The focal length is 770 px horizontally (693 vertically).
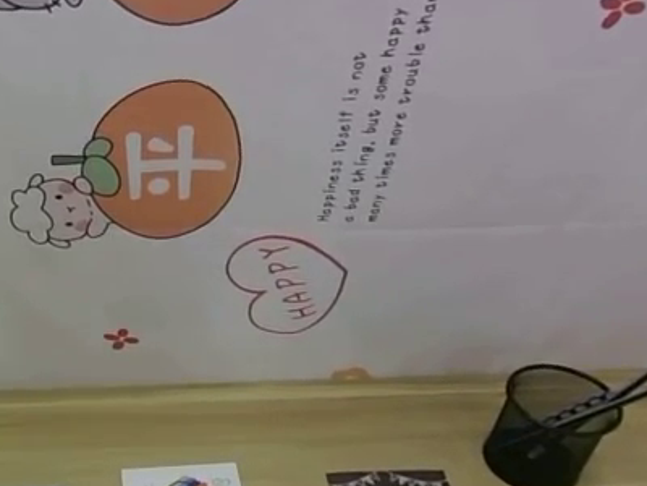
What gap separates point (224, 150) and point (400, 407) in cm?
36.9

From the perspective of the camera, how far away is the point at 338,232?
2.331ft

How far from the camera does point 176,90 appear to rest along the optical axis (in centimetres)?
58.9

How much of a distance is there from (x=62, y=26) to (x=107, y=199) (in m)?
0.17

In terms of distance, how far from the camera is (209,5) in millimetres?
546

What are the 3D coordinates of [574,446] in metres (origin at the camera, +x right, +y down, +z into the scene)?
(0.225, 0.211, 0.788)

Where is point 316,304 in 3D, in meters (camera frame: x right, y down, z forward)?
(-0.007, 0.066, 0.767)

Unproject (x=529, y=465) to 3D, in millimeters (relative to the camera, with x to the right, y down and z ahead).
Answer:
(186, 232, 782)

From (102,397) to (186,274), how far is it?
19.9cm

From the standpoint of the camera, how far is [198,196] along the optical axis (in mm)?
656

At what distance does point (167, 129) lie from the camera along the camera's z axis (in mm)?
609

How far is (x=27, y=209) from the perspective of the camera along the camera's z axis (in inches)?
24.38

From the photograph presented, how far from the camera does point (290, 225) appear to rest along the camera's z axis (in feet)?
2.28

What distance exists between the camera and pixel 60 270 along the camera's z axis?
26.69 inches

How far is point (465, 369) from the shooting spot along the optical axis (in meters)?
0.88
